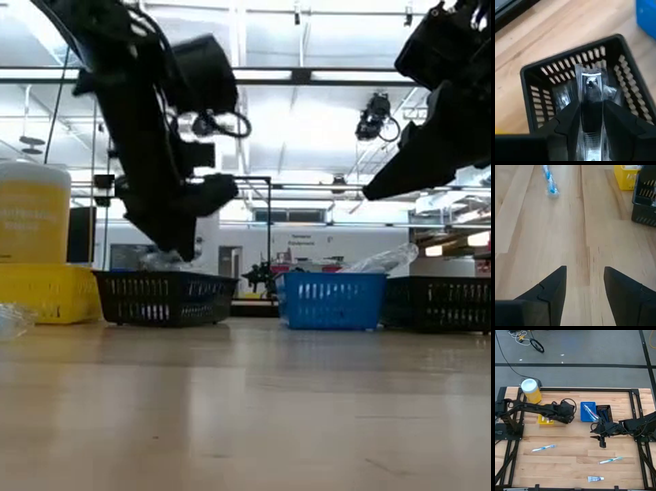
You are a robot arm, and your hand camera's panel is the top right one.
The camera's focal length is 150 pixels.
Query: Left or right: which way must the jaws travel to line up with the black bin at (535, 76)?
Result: left
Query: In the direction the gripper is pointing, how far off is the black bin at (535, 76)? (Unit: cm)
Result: 5.7
